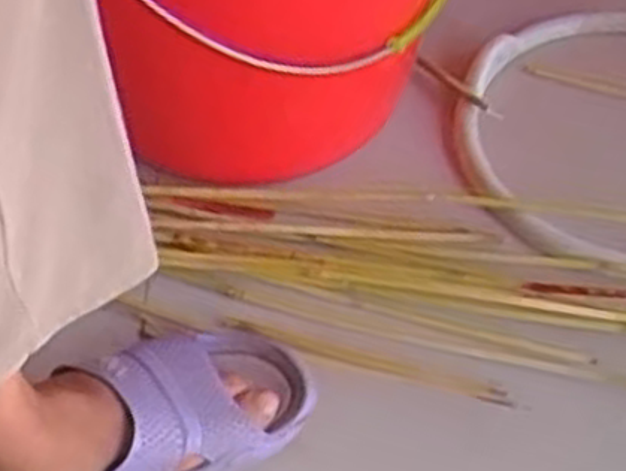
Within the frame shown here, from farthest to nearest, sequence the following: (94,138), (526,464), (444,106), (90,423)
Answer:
1. (444,106)
2. (526,464)
3. (90,423)
4. (94,138)

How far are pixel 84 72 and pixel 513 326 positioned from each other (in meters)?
0.374

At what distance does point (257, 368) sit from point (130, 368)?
0.080 m

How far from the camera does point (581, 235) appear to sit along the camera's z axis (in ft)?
2.481

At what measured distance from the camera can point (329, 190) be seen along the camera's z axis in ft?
2.516

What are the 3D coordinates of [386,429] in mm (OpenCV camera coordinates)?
(46, 122, 660)

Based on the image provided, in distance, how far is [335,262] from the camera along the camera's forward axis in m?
0.730

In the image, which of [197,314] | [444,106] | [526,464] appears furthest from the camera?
[444,106]

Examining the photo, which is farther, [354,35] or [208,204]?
[208,204]

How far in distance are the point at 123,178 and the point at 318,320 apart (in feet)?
0.805

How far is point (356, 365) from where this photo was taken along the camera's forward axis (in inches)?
27.06

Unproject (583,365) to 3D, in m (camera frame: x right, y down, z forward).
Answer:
(0.175, 0.084, 0.692)

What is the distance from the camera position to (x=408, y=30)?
70.7 cm

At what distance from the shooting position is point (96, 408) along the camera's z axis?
1.926 ft

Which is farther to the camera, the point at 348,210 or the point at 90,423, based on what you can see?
the point at 348,210

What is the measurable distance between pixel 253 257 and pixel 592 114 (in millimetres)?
315

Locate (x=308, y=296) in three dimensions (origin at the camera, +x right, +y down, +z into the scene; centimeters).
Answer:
(-0.3, 4.1, 71.6)

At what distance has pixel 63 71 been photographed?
426 mm

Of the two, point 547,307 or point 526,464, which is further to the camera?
point 547,307

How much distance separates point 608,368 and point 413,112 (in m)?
0.253

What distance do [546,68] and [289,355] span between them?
14.37 inches

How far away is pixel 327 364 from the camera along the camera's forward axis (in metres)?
0.684

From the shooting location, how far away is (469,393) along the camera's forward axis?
2.206ft
